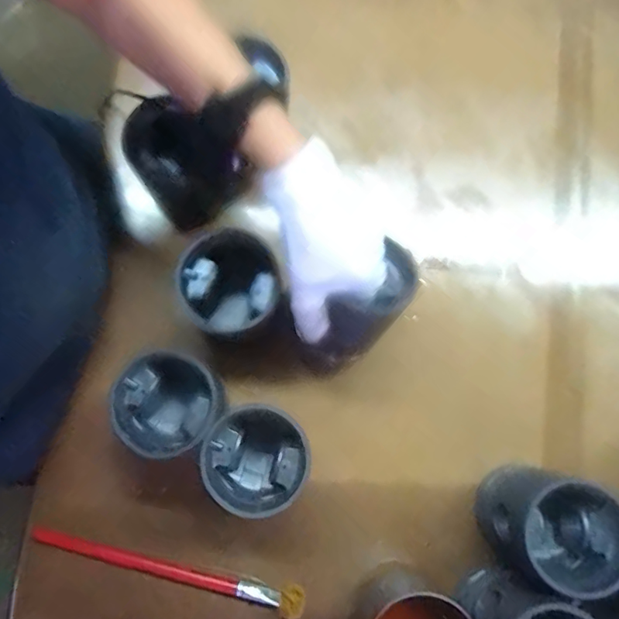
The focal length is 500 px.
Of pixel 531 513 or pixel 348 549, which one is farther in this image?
pixel 348 549

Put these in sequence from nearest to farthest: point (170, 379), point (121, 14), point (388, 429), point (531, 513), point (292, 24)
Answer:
point (121, 14) → point (531, 513) → point (170, 379) → point (388, 429) → point (292, 24)

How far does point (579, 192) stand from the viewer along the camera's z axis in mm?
610

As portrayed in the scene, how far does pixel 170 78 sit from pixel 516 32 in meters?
0.498

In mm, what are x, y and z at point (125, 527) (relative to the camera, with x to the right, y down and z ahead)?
(-191, 226, 506)

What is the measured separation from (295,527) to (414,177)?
422 mm

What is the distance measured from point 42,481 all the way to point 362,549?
0.342 metres

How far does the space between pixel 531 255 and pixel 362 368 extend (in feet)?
0.757

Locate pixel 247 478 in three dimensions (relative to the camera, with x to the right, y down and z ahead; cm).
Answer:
(-6.0, 16.2, 47.5)

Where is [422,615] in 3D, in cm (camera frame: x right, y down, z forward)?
(10.5, 28.6, 46.9)

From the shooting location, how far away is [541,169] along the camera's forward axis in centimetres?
61.8

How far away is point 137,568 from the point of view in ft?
1.592

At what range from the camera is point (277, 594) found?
48.2cm

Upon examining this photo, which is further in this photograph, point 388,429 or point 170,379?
point 388,429

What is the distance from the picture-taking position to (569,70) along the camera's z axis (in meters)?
0.647

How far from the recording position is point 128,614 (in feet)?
1.573

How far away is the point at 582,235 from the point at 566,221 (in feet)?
0.076

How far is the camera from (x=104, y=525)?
1.640ft

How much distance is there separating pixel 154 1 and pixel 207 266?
21.4 cm

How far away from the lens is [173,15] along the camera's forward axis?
0.343 metres

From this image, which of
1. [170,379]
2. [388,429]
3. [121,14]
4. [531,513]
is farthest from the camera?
[388,429]

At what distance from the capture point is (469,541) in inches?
20.16
